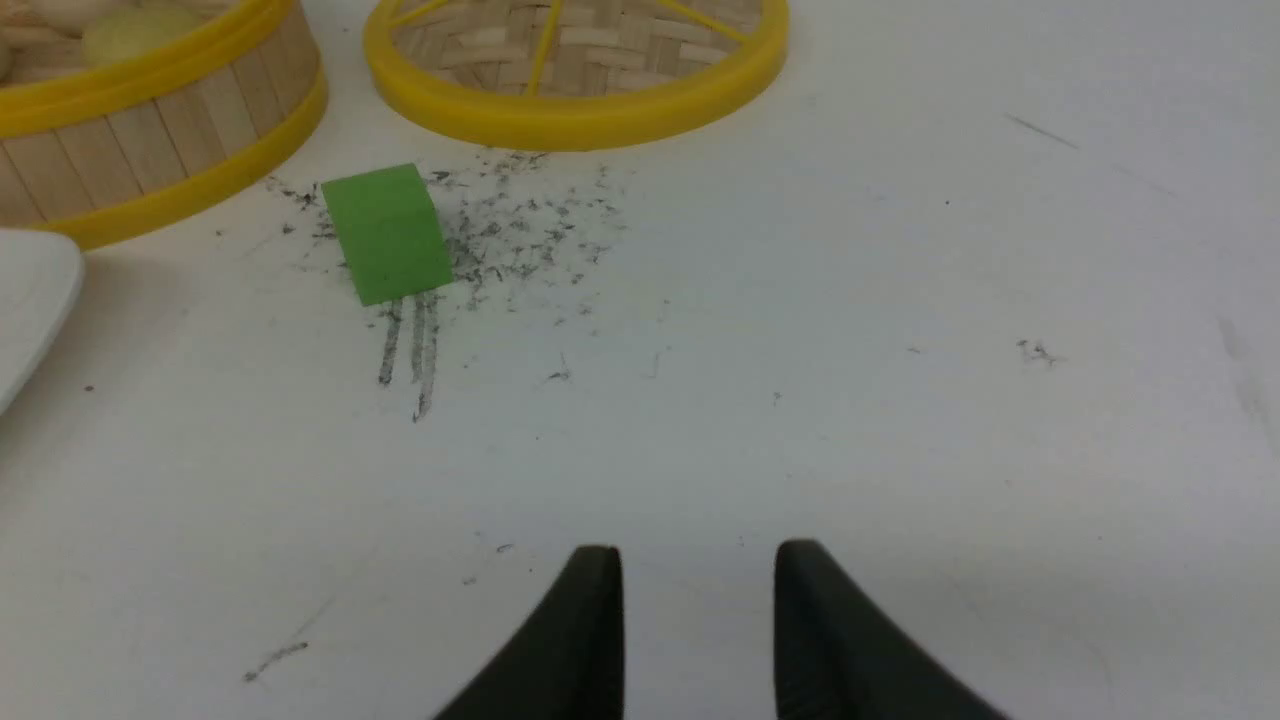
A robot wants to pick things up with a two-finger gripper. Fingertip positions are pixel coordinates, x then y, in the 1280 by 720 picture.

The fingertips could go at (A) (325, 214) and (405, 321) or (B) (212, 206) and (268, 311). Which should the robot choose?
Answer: A

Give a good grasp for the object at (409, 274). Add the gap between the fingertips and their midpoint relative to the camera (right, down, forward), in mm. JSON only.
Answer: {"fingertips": [[316, 273], [466, 236]], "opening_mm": 57, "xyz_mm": [-101, -46, 344]}

